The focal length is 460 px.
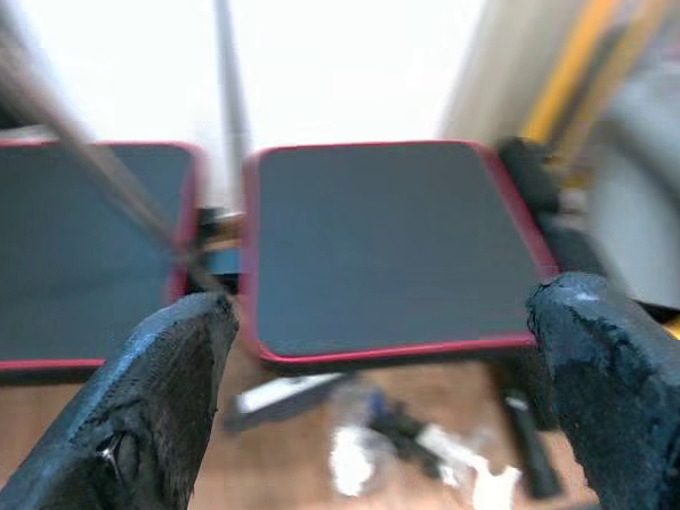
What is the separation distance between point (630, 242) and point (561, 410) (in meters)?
0.923

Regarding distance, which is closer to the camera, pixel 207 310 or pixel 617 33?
pixel 207 310

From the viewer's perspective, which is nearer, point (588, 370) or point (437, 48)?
point (588, 370)

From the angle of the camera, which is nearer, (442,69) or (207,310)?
(207,310)

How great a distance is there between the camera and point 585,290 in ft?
0.276

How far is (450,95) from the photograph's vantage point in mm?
922

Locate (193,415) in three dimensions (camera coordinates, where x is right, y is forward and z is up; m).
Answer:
(-0.026, 0.082, -0.028)

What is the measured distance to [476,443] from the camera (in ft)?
2.409

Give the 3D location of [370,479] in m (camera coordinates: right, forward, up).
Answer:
(0.045, 0.695, -0.335)

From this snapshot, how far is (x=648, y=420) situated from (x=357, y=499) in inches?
27.37

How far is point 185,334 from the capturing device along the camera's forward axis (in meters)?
0.079

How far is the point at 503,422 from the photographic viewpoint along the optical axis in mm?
762

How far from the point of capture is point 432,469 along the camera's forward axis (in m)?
0.705

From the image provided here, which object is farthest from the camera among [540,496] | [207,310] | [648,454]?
[540,496]

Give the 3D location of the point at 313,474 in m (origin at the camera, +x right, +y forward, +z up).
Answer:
(-0.040, 0.693, -0.327)

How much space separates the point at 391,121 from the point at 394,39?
177mm

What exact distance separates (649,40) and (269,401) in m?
0.899

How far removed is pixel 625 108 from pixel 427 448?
0.702m

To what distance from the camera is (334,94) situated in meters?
0.844

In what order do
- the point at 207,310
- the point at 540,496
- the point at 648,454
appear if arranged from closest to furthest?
1. the point at 648,454
2. the point at 207,310
3. the point at 540,496

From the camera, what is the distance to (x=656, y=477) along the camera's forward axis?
2.61 inches

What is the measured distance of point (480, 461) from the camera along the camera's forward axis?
0.717 metres
